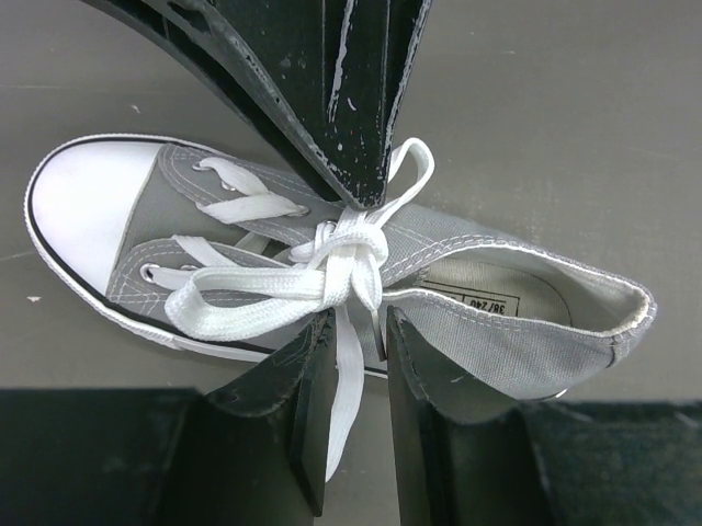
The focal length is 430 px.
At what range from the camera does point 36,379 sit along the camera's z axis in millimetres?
205

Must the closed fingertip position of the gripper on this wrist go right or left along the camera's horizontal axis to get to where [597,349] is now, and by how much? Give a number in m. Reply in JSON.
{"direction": "right", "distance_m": 0.079}

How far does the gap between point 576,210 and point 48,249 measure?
0.816 feet

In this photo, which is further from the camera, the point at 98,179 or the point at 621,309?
the point at 98,179

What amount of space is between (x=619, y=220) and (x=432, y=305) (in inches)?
4.80

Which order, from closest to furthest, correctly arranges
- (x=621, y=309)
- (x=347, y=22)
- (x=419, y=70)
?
(x=347, y=22) → (x=621, y=309) → (x=419, y=70)

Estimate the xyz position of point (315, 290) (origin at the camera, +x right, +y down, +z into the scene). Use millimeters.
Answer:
(-13, 9, 134)

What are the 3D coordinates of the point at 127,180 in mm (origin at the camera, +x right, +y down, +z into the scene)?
(-96, -35, 178)

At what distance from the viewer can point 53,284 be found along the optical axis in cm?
21.5

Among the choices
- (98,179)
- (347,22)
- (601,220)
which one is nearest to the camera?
(347,22)

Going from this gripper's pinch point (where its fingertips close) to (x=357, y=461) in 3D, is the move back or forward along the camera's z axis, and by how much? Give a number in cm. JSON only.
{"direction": "forward", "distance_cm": 4.6}

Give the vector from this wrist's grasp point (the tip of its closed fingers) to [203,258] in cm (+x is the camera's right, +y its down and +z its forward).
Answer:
(-6.1, -2.1, 1.8)

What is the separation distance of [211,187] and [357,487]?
0.477 feet

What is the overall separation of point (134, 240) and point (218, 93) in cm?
8.0

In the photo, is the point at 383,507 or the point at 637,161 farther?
the point at 637,161

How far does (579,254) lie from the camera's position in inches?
8.44

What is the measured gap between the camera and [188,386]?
203 millimetres

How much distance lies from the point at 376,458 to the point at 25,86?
27.8cm

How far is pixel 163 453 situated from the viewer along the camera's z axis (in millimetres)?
31

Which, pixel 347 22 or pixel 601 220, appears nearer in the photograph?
pixel 347 22

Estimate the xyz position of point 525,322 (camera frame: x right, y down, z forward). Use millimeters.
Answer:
(61, 21, 154)

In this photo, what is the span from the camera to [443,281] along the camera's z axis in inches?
7.52

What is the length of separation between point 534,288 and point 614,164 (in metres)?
0.09

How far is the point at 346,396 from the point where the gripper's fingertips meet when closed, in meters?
0.04

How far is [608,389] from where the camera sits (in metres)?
0.20

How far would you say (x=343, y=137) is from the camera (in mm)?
123

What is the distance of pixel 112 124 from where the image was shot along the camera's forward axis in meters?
0.23
